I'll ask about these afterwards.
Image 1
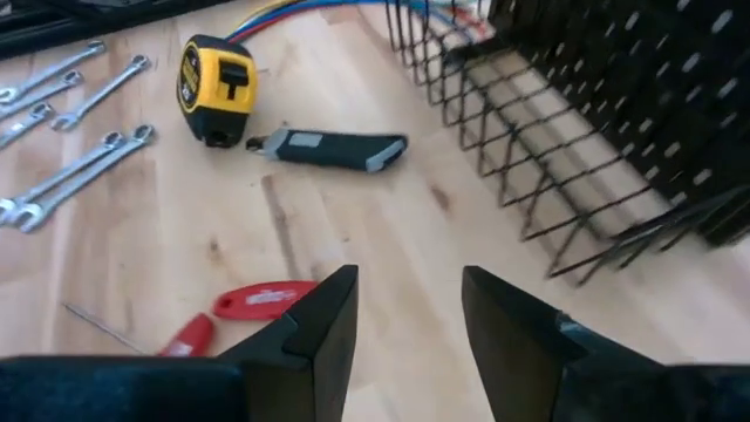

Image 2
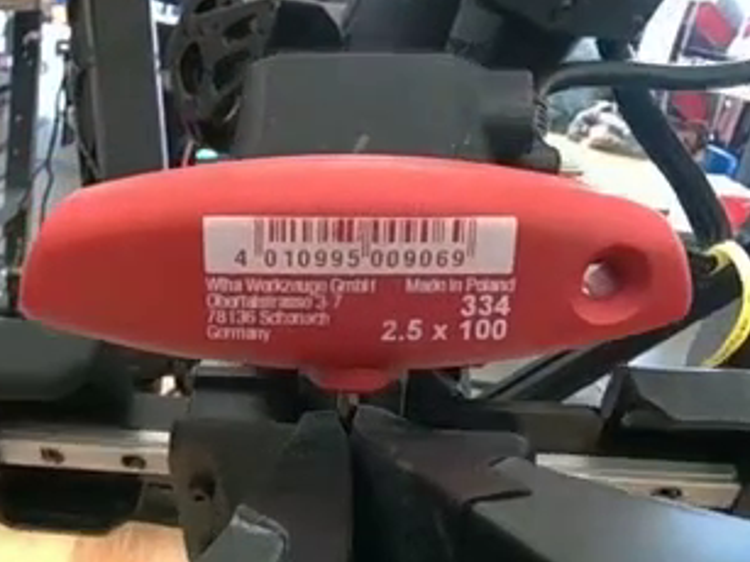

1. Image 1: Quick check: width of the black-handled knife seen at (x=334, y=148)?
About 1.2 in.
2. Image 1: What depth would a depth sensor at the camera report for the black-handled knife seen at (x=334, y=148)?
About 13.0 in.
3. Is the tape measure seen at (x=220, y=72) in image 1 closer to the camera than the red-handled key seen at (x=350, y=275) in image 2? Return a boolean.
False
